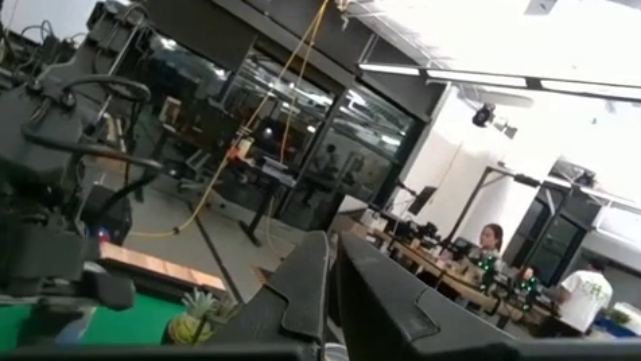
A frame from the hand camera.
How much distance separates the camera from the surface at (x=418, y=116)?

Somewhere near 5532mm.

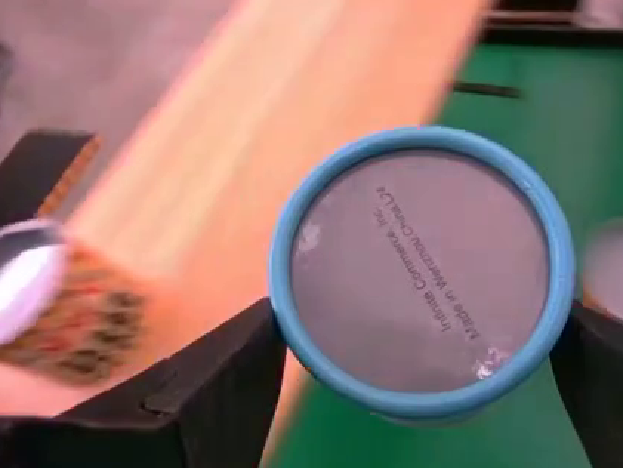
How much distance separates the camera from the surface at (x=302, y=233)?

Somewhere near 105mm.

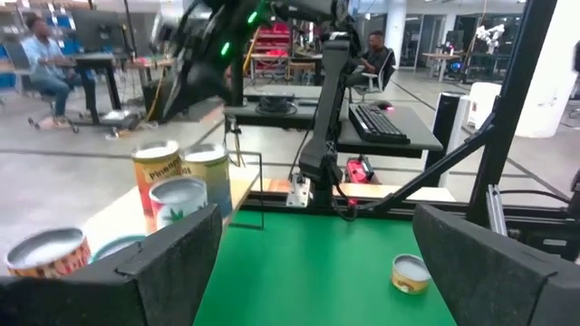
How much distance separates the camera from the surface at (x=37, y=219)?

Somewhere near 2056mm.

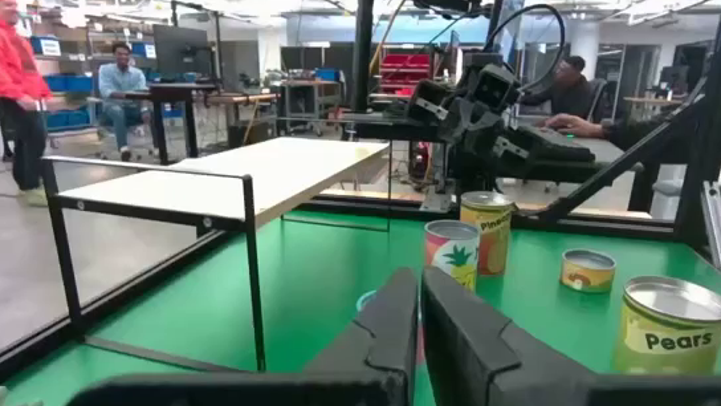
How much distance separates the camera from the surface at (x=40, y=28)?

Somewhere near 4599mm.

